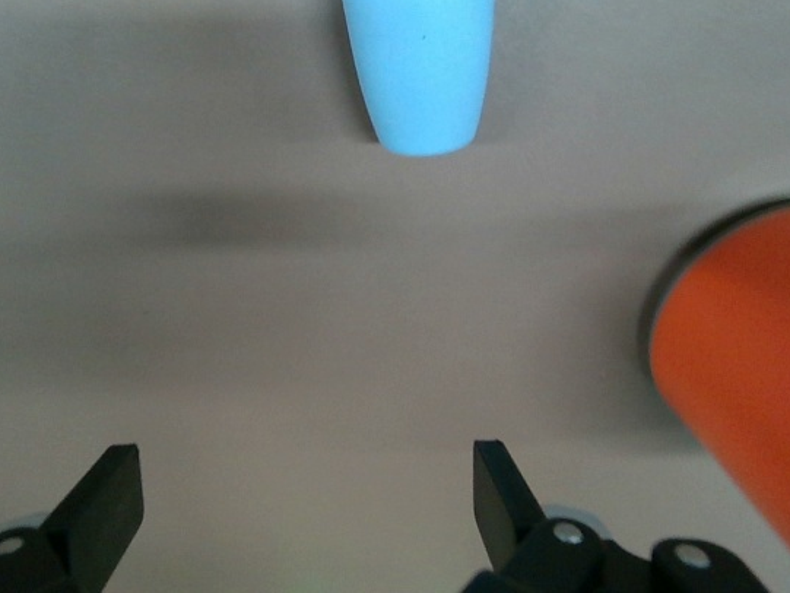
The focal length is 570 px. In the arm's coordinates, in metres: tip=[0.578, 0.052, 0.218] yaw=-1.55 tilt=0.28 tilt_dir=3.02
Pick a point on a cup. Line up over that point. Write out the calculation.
Cup: at (419, 35)
Where the gripper would land: (337, 211)
Gap right in the picture ≈ 0.040 m
Gap up in the picture ≈ 0.107 m
Picture right, in the arm's axes = (cos(yaw), sin(yaw)) = (cos(-1.55), sin(-1.55)) = (0.021, -1.000)
Picture up, in the arm's axes = (-sin(yaw), cos(yaw)) = (1.000, 0.021)
Move = gap right × picture right + gap up × picture up = 0.040 × (0.021, -1.000) + 0.107 × (1.000, 0.021) = (0.108, -0.038) m
Goal = tip + move = (0.578, 0.052) + (0.108, -0.038) = (0.686, 0.014) m
Distance to move = √(0.108² + (-0.038)²) = 0.114 m
Lined up before the move (within 0.02 m)? 0.114 ≥ 0.02, so no
